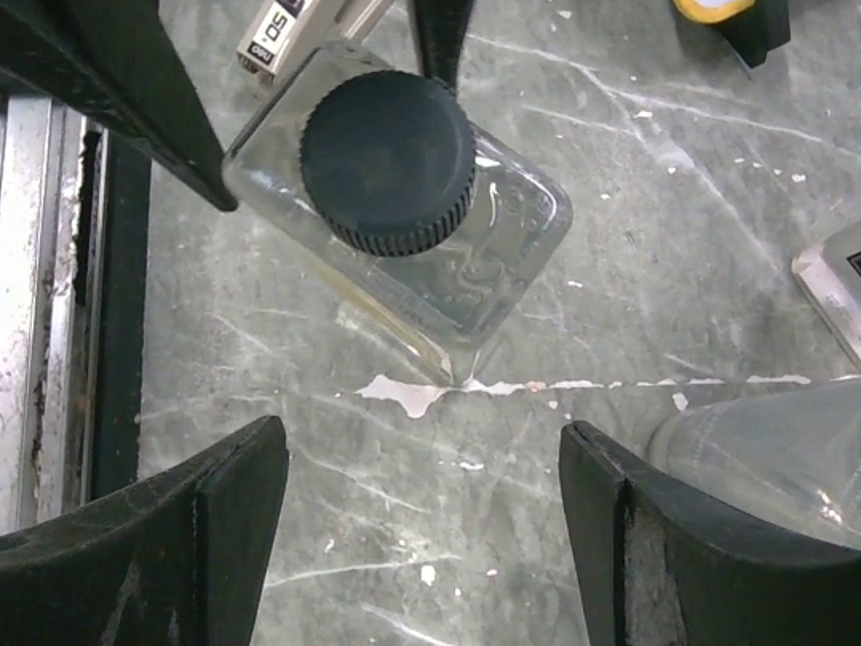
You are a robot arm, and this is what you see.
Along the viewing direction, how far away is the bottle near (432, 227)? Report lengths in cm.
From where the picture was taken, the bottle near (432, 227) is about 12.1 centimeters away.
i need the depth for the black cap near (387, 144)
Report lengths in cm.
From the lens, the black cap near (387, 144) is about 12.1 centimeters away.
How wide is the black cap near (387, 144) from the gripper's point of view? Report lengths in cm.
Side to side, the width of the black cap near (387, 144) is about 3.4 centimeters.
